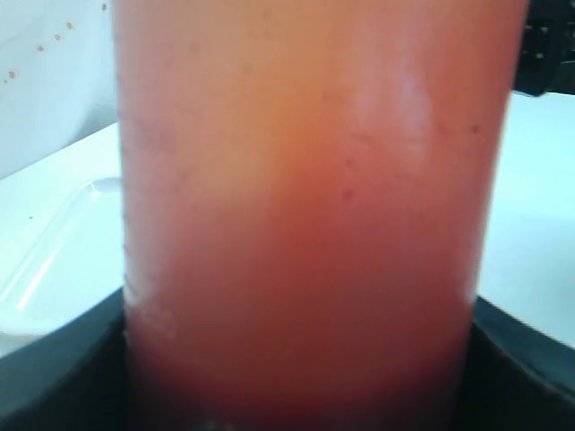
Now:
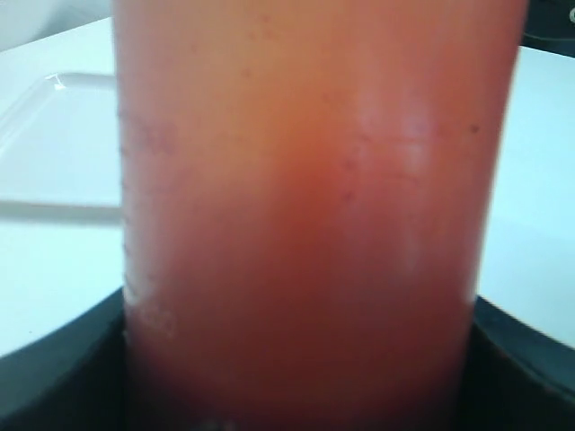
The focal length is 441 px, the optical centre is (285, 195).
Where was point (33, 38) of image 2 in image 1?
[69, 142]
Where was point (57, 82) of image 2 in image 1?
[93, 189]
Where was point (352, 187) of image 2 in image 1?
moved
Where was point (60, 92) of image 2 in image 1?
[95, 197]
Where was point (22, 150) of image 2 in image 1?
[60, 269]
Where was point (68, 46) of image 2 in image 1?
[101, 147]
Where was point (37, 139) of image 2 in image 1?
[74, 255]
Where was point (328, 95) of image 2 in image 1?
moved
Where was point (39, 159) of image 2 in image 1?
[77, 278]
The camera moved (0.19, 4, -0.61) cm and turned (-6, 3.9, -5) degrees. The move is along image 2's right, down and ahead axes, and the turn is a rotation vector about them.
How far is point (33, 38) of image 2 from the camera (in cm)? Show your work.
In image 1: (69, 142)
Lens distortion: small
Without the rotation = (69, 142) rotated by (6, -3.9, 5) degrees = (33, 70)
Disparity in y = 70 - 38 = 32 px
Pixels from centre = 70 - 195 = -125 px
Depth = (focal length * move down - pixels from centre * move ahead) / disparity = (441 * 4 - (-125) * (-0.61)) / 32 = (1764 - 76.25) / 32 = 1687.75 / 32 = 52.7 cm
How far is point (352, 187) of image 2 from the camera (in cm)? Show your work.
In image 1: it moved, so can't triangulate
Estimated depth: about 6.7 cm
